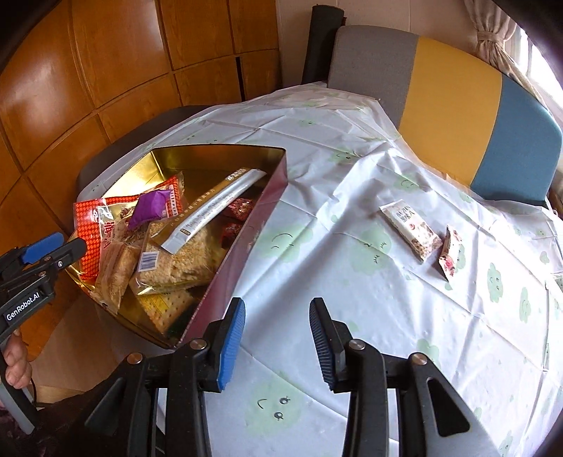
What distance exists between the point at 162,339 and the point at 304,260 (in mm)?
170

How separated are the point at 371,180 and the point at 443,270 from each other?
17.5 centimetres

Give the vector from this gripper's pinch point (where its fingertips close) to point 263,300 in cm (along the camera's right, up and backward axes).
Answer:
(-1.4, -1.8, -8.1)

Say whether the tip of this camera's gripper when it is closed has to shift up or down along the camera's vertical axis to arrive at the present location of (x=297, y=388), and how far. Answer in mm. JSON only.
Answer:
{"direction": "down", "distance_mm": 85}

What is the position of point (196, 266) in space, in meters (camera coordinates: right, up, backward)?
(-0.072, -0.019, -0.185)

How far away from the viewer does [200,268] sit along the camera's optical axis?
0.186m

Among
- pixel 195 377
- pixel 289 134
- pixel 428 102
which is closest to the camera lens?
pixel 195 377

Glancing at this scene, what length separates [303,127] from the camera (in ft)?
1.403

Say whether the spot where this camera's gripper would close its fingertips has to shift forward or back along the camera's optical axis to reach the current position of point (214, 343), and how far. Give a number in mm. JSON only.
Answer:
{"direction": "back", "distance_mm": 53}

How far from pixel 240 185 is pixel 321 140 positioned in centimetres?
22.3

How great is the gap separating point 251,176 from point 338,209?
123 mm

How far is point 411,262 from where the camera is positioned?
8.60 inches

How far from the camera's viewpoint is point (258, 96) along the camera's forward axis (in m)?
1.112

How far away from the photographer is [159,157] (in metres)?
0.355

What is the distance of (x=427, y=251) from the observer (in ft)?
0.717

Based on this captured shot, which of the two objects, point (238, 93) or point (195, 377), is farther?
point (238, 93)

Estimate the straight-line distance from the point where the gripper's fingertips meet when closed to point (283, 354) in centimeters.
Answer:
7.4

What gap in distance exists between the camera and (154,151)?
342 mm

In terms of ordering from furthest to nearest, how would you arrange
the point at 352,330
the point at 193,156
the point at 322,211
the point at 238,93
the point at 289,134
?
1. the point at 238,93
2. the point at 289,134
3. the point at 193,156
4. the point at 322,211
5. the point at 352,330

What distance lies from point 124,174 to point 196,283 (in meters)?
0.280

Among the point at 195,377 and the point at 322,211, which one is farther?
the point at 322,211

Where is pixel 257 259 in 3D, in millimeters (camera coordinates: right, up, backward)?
(-20, -15, -233)

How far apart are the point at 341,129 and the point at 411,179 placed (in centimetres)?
20.5

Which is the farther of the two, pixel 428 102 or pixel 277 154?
pixel 428 102

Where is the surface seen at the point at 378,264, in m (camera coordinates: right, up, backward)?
(0.113, -0.021, -0.219)

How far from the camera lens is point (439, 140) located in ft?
1.943

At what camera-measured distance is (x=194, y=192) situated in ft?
1.038
